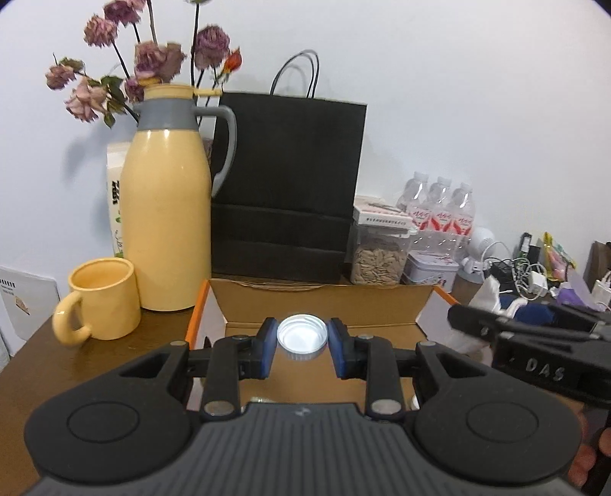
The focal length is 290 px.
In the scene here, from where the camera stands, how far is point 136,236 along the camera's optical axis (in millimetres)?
327

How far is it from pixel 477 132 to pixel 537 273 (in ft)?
1.354

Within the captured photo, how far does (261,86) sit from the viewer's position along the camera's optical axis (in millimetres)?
496

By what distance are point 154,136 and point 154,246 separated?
14.2cm

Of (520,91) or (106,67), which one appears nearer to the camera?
(106,67)

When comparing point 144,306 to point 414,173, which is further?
point 414,173

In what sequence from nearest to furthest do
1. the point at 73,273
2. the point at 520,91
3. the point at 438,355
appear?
the point at 438,355, the point at 73,273, the point at 520,91

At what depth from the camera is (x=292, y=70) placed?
1.595 feet

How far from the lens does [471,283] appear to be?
0.594 meters

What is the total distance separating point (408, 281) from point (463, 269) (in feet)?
0.697

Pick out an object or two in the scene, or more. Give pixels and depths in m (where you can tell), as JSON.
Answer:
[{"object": "brown table", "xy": [34, 366]}, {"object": "yellow jug", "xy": [168, 214], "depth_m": 0.329}]

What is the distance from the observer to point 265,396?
26.3cm

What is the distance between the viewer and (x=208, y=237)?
403 millimetres

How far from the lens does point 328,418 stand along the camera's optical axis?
2.22 inches

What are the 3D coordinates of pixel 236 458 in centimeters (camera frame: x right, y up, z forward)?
(-1.3, -3.9, 4.3)

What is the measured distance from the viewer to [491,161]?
1.864 feet

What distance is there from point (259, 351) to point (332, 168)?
0.402 metres

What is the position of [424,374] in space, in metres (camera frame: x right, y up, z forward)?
(0.039, -0.039, 0.081)
